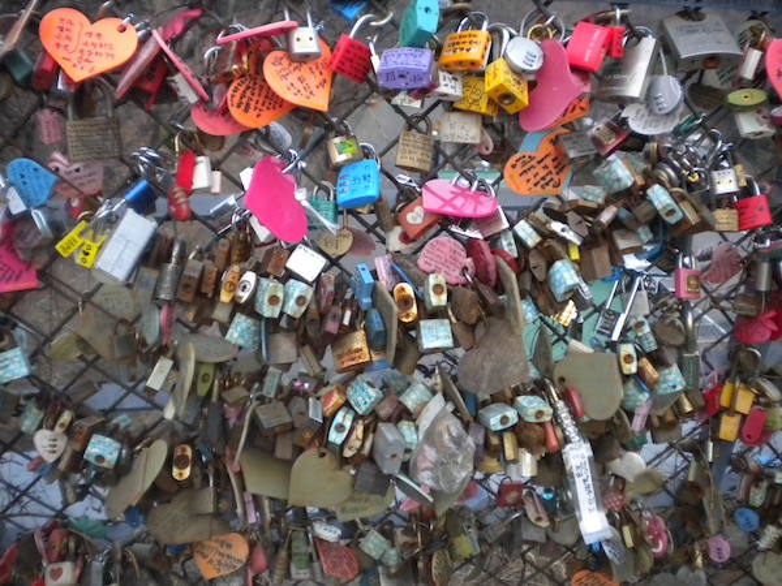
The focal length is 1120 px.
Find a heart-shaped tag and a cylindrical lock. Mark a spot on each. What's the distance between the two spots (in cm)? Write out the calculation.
Heart-shaped tag: pixel (86, 42), depth ~ 93.2 cm
Cylindrical lock: pixel (171, 274), depth ~ 99.6 cm
Gap across the image ~ 20.1 cm
Depth gap = 99.6 - 93.2 = 6.4 cm
Straight-line distance = sqrt(gap across the image**2 + depth gap**2) = sqrt(20.1**2 + 6.4**2) = 21.1 cm
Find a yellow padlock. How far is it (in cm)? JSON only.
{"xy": [505, 77], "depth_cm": 98.2}
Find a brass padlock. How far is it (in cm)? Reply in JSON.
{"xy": [94, 133], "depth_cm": 96.3}
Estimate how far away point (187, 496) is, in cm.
111.0
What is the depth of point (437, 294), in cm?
102.3
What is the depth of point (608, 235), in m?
1.09
